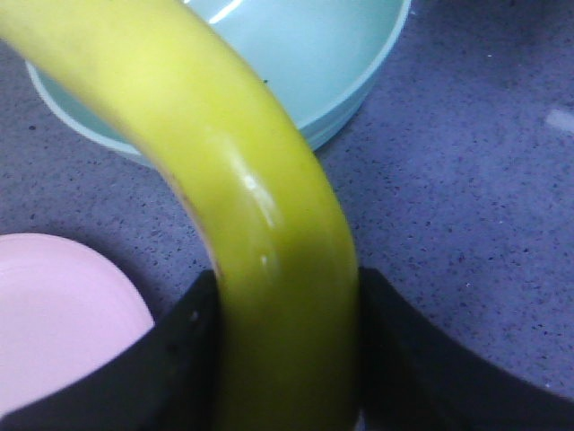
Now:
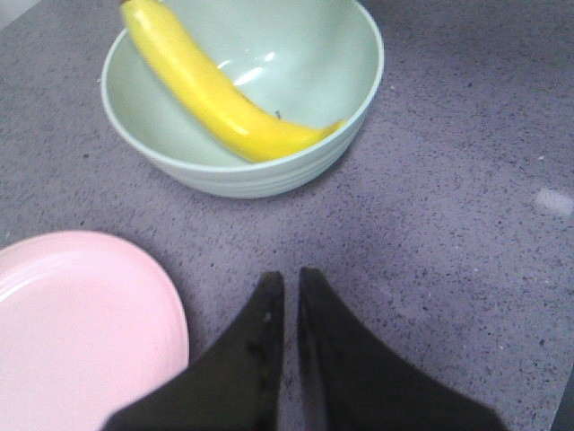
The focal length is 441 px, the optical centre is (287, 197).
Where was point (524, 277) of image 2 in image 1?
out of view
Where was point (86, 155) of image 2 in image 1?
[33, 127]
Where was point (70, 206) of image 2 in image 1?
[17, 194]
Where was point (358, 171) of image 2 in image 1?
[372, 128]
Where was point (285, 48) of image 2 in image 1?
out of view
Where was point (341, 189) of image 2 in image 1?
[351, 152]
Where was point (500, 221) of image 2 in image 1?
[559, 185]
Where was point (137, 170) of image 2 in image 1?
[95, 143]
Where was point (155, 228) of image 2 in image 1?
[122, 218]
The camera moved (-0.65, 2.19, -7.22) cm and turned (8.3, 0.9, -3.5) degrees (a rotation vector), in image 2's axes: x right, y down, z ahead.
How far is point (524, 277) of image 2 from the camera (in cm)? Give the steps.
In image 1: out of view, so can't triangulate
Estimated depth ≈ 30.2 cm
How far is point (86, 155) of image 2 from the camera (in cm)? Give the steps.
In image 1: (33, 127)
Lens distortion: small
With the camera's turn undone = (33, 127) rotated by (-8.3, -0.9, 3.5) degrees = (30, 176)
Shift in x = 30 − 86 = -56 px
Pixels from centre = 30 − 287 = -257 px
Depth = (focal length × move right − pixels from centre × move ahead) ÷ shift = (441 × (-0.65) − (-257) × (-7.22)) ÷ (-56) = (-286.65 − 1855.54) ÷ (-56) = -2142.19 ÷ (-56) = 38.3 cm
